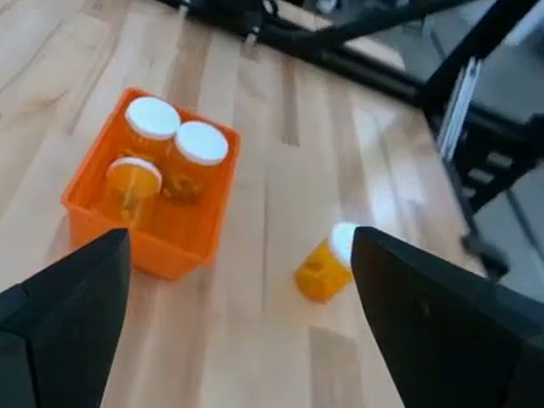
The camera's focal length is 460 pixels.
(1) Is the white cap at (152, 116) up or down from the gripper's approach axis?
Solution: In gripper coordinates, the vertical direction toward the white cap at (152, 116) is down.
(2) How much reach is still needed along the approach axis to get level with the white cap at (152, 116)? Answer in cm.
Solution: Around 27.6 cm forward.
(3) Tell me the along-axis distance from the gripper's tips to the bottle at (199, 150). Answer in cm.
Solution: About 26.1 cm along the axis.
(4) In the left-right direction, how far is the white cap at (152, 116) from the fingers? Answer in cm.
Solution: Best guess: 5.4 cm to the left.
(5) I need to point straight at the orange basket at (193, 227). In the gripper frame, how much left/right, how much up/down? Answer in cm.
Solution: Go 2.0 cm to the left and 12.9 cm down.
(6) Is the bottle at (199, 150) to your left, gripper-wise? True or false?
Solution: true
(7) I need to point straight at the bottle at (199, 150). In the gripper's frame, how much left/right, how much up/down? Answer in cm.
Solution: To center the bottle at (199, 150) on the tool axis, the gripper moves 1.5 cm to the left and 5.9 cm down.
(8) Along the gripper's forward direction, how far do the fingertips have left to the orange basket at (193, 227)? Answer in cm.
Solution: The orange basket at (193, 227): 26.0 cm.
